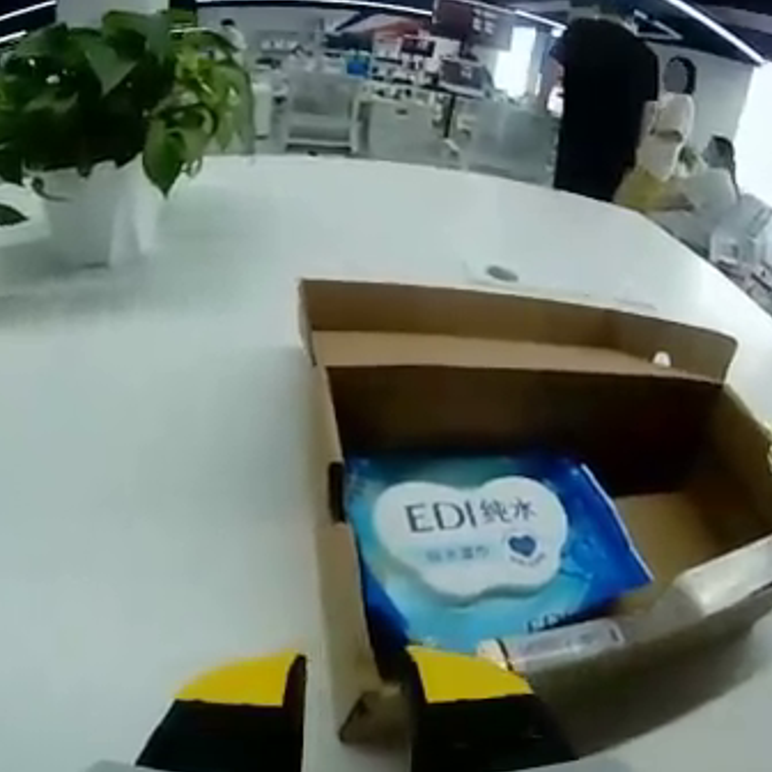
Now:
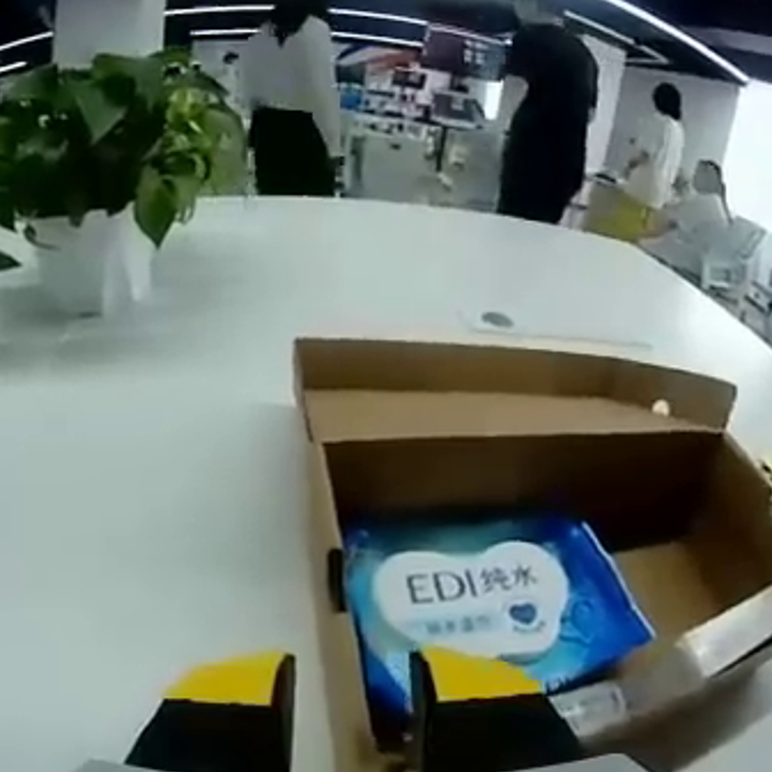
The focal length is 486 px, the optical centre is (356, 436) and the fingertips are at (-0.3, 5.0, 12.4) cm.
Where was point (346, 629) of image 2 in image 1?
[346, 542]
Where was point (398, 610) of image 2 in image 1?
[398, 537]
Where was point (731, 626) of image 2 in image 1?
[731, 569]
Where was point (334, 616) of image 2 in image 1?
[334, 528]
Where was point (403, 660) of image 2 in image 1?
[400, 588]
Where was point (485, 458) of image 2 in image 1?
[488, 397]
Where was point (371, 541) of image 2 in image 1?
[372, 471]
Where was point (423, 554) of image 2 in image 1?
[424, 485]
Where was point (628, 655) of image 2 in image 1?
[626, 596]
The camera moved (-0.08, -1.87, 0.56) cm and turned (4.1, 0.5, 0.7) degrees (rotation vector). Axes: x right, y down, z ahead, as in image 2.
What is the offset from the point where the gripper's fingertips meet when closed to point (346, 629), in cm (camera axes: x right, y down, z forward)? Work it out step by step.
In image 1: (346, 542)
Lens distortion: too large to triangulate
Depth by eye ~ 15.8 cm
Right of the camera ~ -0.3 cm
Down from the camera ~ 6.7 cm
Offset = (right, down, depth) - fingertips = (-0.3, 6.7, 15.8) - (-0.3, 5.0, 12.4) = (0.0, 1.7, 3.4) cm
If I closed now, would that point be between the fingertips? no
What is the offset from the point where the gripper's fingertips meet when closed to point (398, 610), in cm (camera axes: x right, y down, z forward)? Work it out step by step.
In image 1: (398, 537)
Lens distortion: too large to triangulate
Depth by eye ~ 22.8 cm
Right of the camera ~ 2.1 cm
Down from the camera ~ 8.5 cm
Offset = (right, down, depth) - fingertips = (2.1, 8.5, 22.8) - (-0.3, 5.0, 12.4) = (2.4, 3.5, 10.4) cm
If I closed now, would that point be between the fingertips? no
